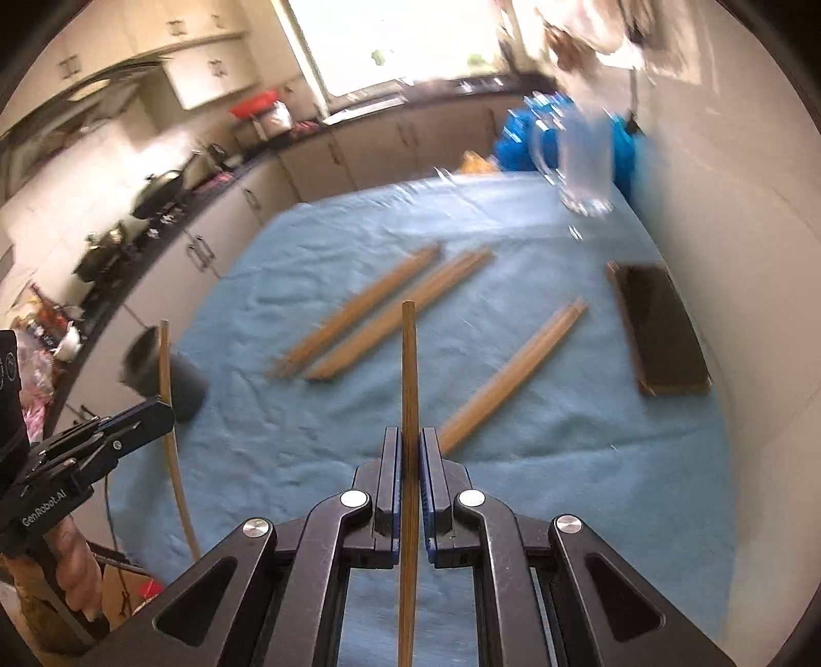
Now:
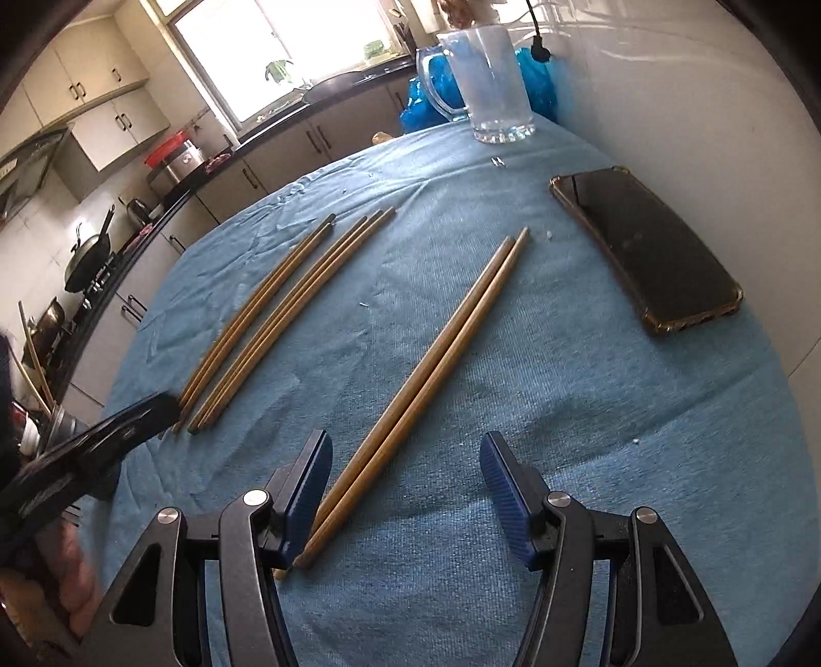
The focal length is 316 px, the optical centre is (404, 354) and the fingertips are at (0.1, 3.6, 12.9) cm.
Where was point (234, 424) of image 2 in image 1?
[353, 383]
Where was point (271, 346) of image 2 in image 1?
[391, 332]
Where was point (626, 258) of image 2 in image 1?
[640, 339]
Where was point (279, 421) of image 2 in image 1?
[396, 389]
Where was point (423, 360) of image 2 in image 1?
[504, 371]
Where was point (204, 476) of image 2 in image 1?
[318, 416]
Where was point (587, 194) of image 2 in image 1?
[628, 285]
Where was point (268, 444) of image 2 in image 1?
[386, 403]
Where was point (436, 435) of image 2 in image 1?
[506, 418]
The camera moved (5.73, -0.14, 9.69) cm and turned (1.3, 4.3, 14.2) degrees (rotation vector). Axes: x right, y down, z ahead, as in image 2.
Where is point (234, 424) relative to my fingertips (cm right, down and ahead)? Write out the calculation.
Same point in image 1: (353, 383)
Lens distortion: too large to triangulate
Depth by eye: about 19.3 cm
Right of the camera: about -11.8 cm
Down from the camera: about 4.9 cm
From the fingertips = (right, down, depth) - fingertips = (-11.8, 4.9, 19.3) - (0.1, 3.6, 12.9) = (-11.9, 1.3, 6.4) cm
Between the fingers? no
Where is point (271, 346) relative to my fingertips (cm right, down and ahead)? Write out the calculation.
Same point in image 1: (391, 332)
Lens distortion: too large to triangulate
Depth by eye: about 22.3 cm
Right of the camera: about -10.0 cm
Down from the camera: about -0.7 cm
From the fingertips = (right, down, depth) - fingertips = (-10.0, -0.7, 22.3) - (0.1, 3.6, 12.9) = (-10.1, -4.3, 9.4) cm
Between the fingers? no
